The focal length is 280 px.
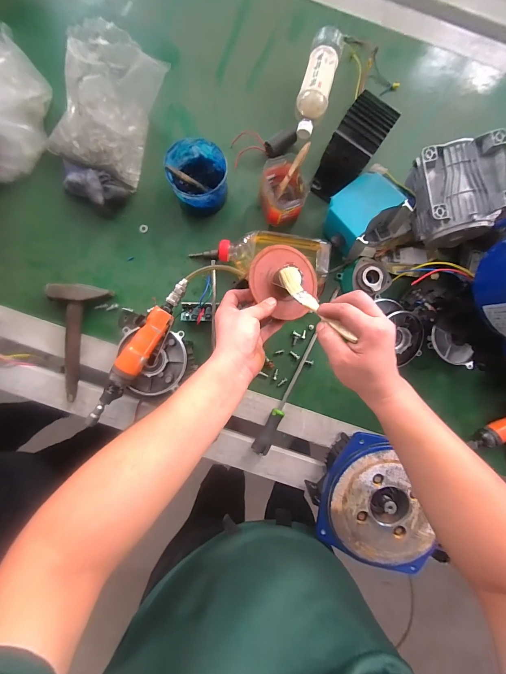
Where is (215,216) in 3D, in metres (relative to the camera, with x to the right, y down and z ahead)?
(-0.083, -0.265, 0.628)

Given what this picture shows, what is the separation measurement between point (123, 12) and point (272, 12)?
332mm

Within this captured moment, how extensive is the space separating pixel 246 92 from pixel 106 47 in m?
0.278

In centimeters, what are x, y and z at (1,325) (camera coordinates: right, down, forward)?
(-53.5, -2.5, 60.5)

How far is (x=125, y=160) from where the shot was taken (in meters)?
0.579

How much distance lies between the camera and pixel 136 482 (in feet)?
0.938

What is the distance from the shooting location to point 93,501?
0.884ft

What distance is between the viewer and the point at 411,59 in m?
0.650

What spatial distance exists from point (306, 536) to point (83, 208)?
0.732m

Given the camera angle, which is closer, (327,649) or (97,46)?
(327,649)

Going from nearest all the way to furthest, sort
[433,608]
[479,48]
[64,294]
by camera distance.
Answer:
1. [64,294]
2. [479,48]
3. [433,608]

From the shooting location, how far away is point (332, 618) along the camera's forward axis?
300 millimetres

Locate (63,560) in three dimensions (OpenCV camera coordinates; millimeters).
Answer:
(-162, 191, 244)

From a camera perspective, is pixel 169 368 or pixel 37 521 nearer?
pixel 37 521

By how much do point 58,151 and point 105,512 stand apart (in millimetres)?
676

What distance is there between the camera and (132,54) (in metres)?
0.513

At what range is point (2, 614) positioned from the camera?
8.46 inches

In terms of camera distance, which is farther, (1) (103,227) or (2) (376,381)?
(1) (103,227)

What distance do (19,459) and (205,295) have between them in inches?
25.98

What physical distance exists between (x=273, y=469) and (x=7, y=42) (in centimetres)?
90.1

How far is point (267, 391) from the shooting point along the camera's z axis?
2.018ft

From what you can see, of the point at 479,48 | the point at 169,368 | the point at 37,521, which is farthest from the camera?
the point at 479,48

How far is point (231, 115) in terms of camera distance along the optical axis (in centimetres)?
63.5
